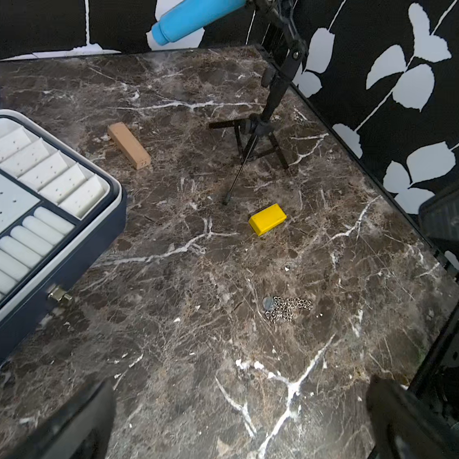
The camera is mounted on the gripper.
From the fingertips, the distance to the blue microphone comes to 40cm.
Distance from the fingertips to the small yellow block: 35cm.
